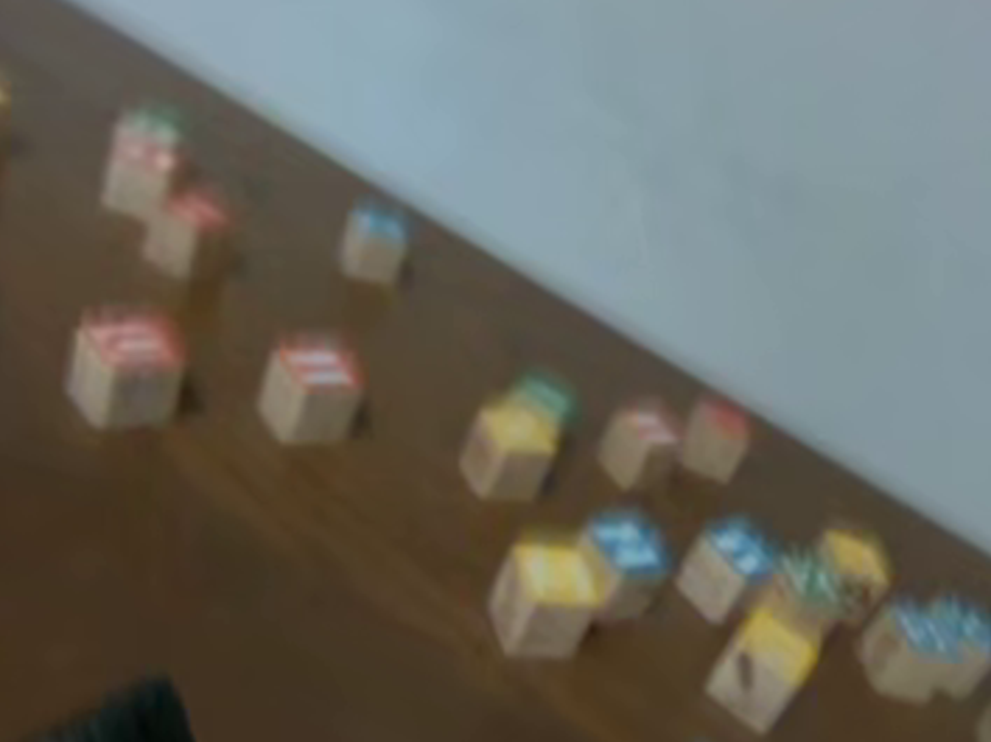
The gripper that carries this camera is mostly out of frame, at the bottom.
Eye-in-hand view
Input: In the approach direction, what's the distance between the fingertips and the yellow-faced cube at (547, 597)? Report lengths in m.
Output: 0.208
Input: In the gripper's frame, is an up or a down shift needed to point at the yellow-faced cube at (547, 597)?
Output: down
